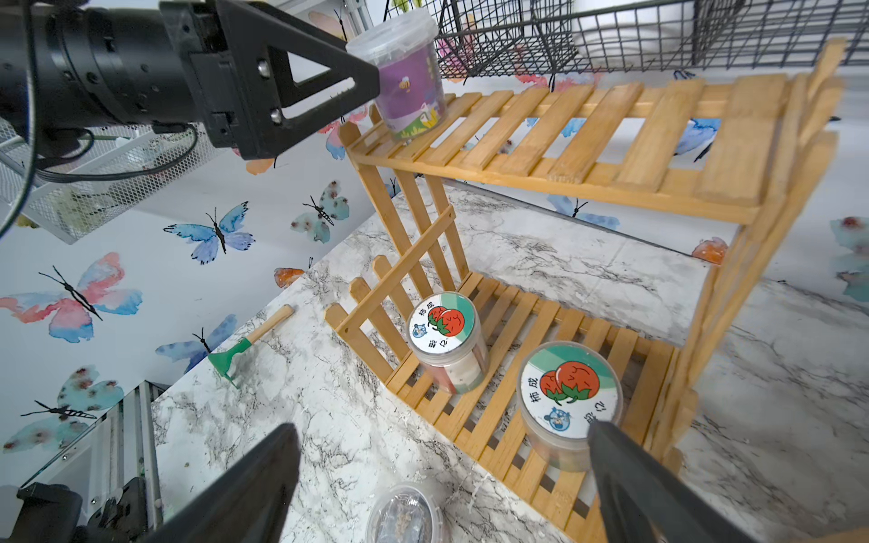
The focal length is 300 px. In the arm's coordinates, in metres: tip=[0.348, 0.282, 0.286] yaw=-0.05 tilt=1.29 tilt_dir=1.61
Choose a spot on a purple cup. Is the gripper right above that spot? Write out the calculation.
Purple cup: at (413, 80)
Going straight down, the gripper lands: below the image
Gap right in the image ≈ -0.007 m
Gap up in the image ≈ 0.214 m
Image right, in the arm's axes = (cos(yaw), sin(yaw)) = (cos(-0.05), sin(-0.05)) = (0.999, -0.050)
Image up, in the arm's axes = (-sin(yaw), cos(yaw)) = (0.050, 0.999)
Move = gap right × image right + gap up × image up = -0.007 × (0.999, -0.050) + 0.214 × (0.050, 0.999) = (0.004, 0.214) m
New position = tip + move = (0.348, 0.282) + (0.004, 0.214) = (0.352, 0.496) m
Length of the move = √(0.004² + 0.214²) = 0.214 m
Lined up (within 0.02 m)? 0.214 ≥ 0.02, so no
